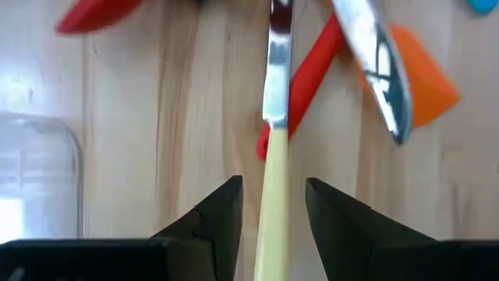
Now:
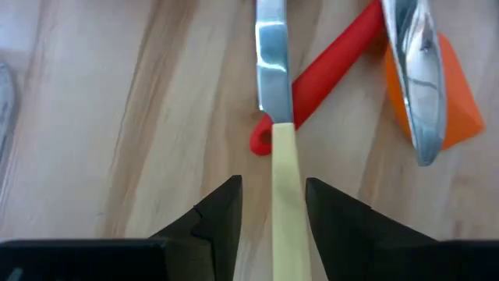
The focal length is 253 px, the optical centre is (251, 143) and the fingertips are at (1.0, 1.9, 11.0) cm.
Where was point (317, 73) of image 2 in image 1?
[303, 79]
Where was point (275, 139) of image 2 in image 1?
[269, 144]
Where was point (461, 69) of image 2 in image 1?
[424, 51]
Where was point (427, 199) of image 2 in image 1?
[421, 171]
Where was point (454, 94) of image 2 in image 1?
[421, 76]
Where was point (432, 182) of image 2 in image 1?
[423, 154]
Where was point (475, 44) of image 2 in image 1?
[436, 23]
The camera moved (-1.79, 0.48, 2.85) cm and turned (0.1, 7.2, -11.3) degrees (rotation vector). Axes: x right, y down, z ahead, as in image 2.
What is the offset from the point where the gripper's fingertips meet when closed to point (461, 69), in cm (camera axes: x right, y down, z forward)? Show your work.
Match in image 1: (424, 51)
Lens distortion: small
With the camera's turn undone = (424, 51) rotated by (-0.1, -7.2, 11.3) degrees = (394, 88)
Disparity in x = 394 - 461 = -67 px
Pixels from centre = 394 - 251 = 143 px
Depth = (focal length * move right - pixels from centre * move ahead) / disparity = (253 * (-1.79) - 143 * 2.85) / (-67) = (-452.87 - 407.55) / (-67) = -860.42 / (-67) = 12.8 cm
Right of the camera = (x - centre x) * depth / focal length = (461 - 251) * 12.8 / 253 = 10.6 cm
Down from the camera = (y - centre y) * depth / focal length = (69 - 143) * 12.8 / 253 = -3.7 cm
Offset = (right, down, depth) - fingertips = (10.6, -3.7, 12.8) - (1.0, 1.9, 11.0) = (9.6, -5.6, 1.8) cm
Between the fingers? no
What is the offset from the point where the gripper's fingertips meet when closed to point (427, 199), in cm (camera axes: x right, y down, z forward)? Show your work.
Match in image 1: (421, 171)
Lens distortion: small
With the camera's turn undone = (421, 171) rotated by (-0.1, -7.2, 11.3) degrees = (370, 197)
Disparity in x = 370 - 427 = -57 px
Pixels from centre = 370 - 251 = 119 px
Depth = (focal length * move right - pixels from centre * move ahead) / disparity = (253 * (-1.79) - 119 * 2.85) / (-57) = (-452.87 - 339.15) / (-57) = -792.02 / (-57) = 13.9 cm
Right of the camera = (x - centre x) * depth / focal length = (427 - 251) * 13.9 / 253 = 9.7 cm
Down from the camera = (y - centre y) * depth / focal length = (199 - 143) * 13.9 / 253 = 3.1 cm
Offset = (right, down, depth) - fingertips = (9.7, 3.1, 13.9) - (1.0, 1.9, 11.0) = (8.7, 1.2, 2.9) cm
Between the fingers? no
